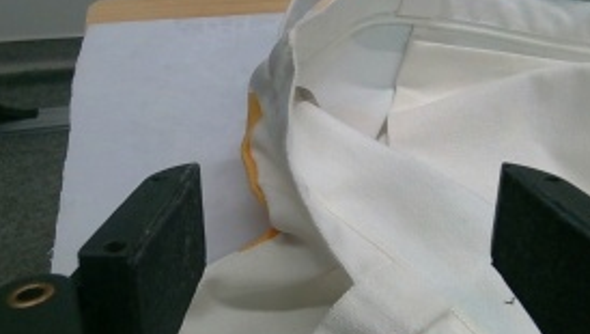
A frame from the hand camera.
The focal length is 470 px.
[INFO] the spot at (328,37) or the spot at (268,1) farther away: spot at (268,1)
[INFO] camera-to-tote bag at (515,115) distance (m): 0.27
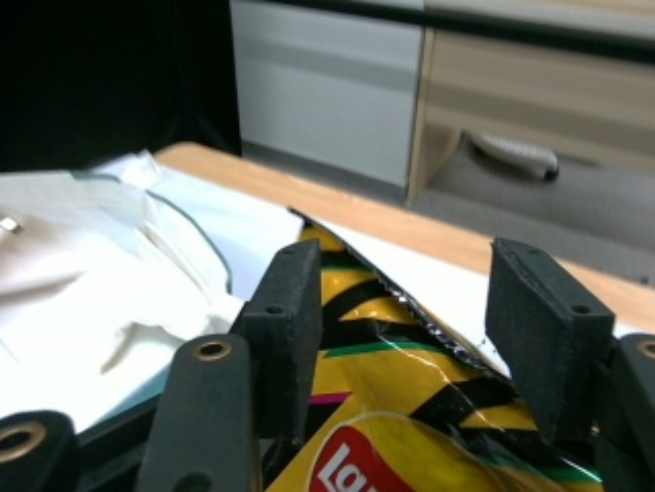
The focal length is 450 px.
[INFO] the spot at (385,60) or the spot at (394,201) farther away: spot at (394,201)
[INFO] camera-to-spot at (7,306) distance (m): 0.38
